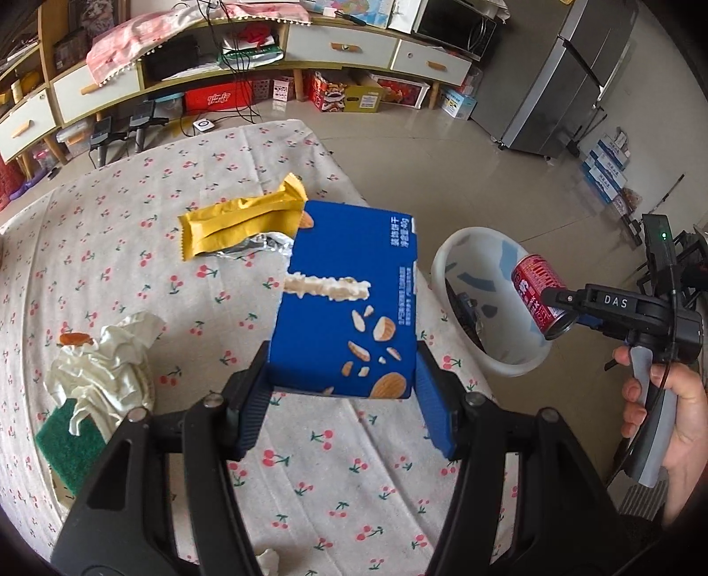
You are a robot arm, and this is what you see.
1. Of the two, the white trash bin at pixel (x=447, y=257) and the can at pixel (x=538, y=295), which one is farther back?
The white trash bin
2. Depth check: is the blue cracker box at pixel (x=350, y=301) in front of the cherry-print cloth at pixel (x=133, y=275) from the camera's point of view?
Yep
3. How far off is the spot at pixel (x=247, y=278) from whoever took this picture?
0.207 meters
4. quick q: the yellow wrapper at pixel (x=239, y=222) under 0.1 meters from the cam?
Nope
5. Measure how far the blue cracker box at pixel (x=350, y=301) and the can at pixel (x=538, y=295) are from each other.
0.220 meters
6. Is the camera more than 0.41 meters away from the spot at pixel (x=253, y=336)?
Nope
